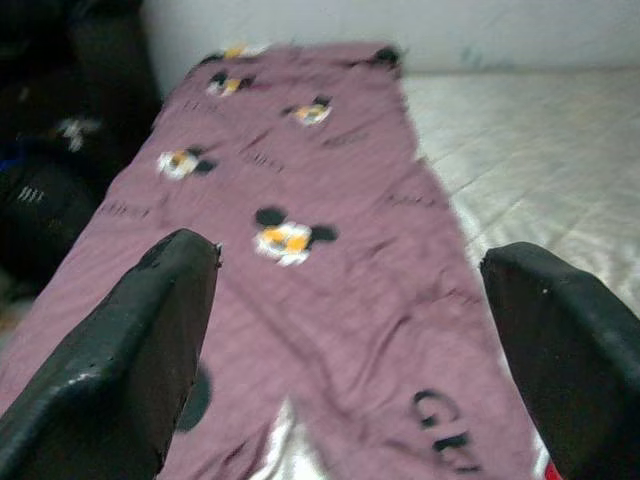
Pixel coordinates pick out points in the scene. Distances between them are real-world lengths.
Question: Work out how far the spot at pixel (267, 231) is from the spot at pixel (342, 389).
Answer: about 30.1 cm

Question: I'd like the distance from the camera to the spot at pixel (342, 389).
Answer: about 44.6 cm

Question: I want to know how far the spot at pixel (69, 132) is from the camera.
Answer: about 105.9 cm

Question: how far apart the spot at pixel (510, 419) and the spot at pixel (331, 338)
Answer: about 20.6 cm

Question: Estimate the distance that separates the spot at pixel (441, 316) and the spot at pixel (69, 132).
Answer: about 103.4 cm

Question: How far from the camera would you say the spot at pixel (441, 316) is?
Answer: about 51.9 cm

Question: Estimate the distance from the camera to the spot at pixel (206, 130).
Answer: about 95.0 cm

